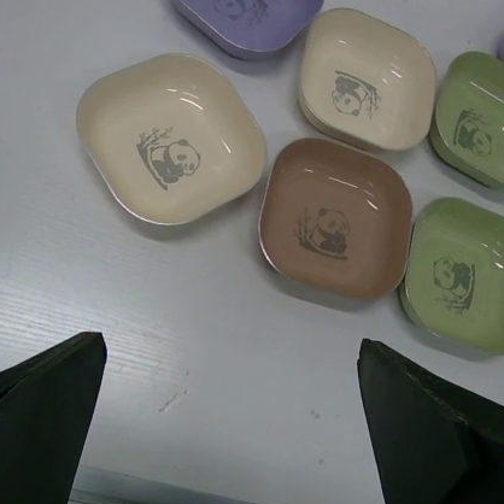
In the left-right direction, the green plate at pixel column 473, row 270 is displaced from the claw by 23.8 centimeters right.
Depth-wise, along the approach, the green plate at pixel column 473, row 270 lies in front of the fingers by 24.9 centimeters.
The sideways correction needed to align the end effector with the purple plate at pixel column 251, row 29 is 0.7 centimeters right.
